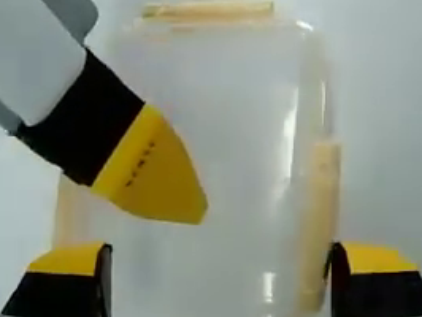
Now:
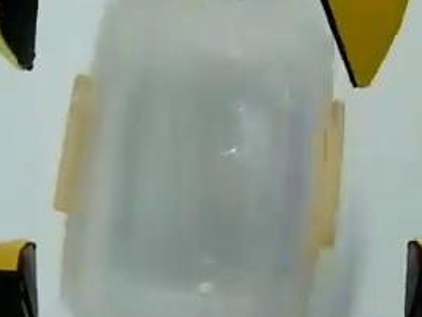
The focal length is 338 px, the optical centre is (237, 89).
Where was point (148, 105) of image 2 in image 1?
hidden
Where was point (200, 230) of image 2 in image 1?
[196, 267]
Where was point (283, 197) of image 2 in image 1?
[279, 238]
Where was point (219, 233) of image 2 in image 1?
[214, 271]
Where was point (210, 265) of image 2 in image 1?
[205, 301]
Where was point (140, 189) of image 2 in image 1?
[141, 224]
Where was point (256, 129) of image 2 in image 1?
[252, 166]
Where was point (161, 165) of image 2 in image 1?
hidden
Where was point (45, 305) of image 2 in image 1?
out of view
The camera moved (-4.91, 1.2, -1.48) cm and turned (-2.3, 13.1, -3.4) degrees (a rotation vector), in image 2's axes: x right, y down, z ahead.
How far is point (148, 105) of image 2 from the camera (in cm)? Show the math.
Match in image 1: hidden, so can't triangulate
Estimated depth ≈ 20.9 cm
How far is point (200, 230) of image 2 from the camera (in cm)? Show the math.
Match in image 1: (196, 267)
Lens distortion: too large to triangulate
Estimated depth ≈ 18.9 cm
